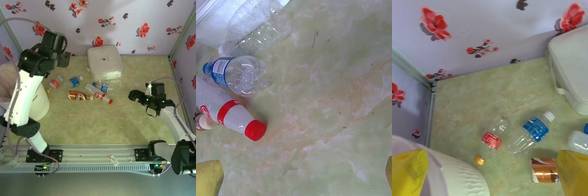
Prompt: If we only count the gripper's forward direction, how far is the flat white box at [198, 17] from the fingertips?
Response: 21.8 cm.

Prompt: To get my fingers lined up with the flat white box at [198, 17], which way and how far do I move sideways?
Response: Left by 16.2 cm.

